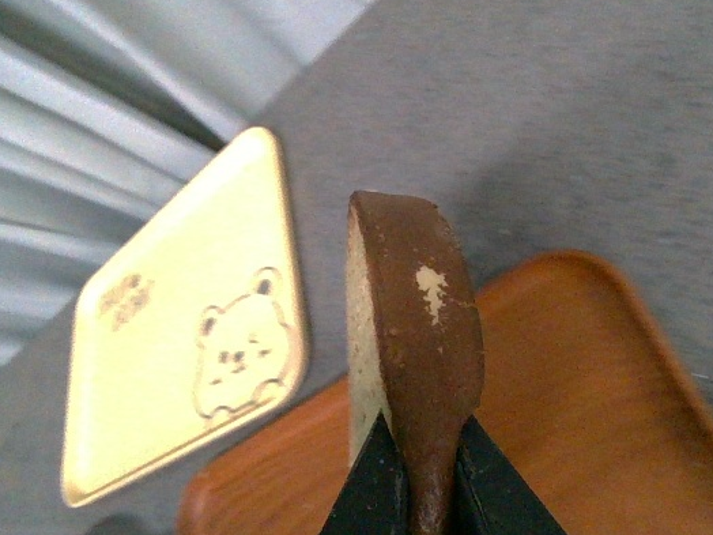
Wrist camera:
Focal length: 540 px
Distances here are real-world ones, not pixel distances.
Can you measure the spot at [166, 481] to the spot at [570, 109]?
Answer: 35.9 cm
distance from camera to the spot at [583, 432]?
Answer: 20.0 cm
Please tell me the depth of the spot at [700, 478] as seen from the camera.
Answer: 17.1 cm
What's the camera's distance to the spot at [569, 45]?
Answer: 26.7 cm
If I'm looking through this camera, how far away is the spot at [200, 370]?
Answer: 39.8 cm
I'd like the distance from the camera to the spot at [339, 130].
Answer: 37.5 cm
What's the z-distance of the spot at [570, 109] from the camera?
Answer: 25.4 cm
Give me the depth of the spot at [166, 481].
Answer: 39.1 cm
